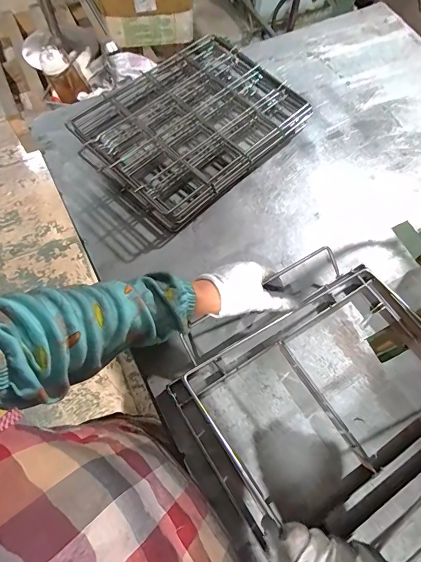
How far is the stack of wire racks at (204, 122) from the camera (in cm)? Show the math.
Endpoints: (114, 185), (260, 65)
True size ~ 31.0 cm
Apparent size = sqrt((260 - 114)**2 + (185 - 65)**2) = 189 px
Focal length ~ 360 px
Depth = focal length * true size / apparent size = 360 * 31.0 / 189 = 59.0 cm
